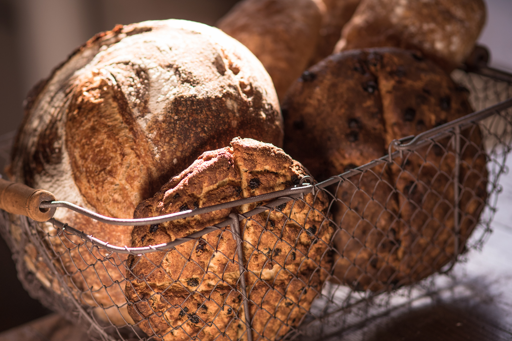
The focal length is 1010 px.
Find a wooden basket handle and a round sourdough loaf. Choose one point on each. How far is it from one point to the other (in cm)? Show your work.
Wooden basket handle: at (14, 197), depth ≈ 80.3 cm
Round sourdough loaf: at (135, 131), depth ≈ 81.4 cm
Gap across the image ≈ 10.9 cm
Depth gap = 81.4 − 80.3 = 1.1 cm
Total distance = √(gap across the image² + depth gap²) = √(10.9² + 1.1²) = 11.0 cm
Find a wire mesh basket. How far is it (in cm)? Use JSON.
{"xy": [274, 245], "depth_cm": 79.6}
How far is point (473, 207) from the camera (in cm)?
92.1
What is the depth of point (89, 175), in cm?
81.7
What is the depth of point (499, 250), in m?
1.02
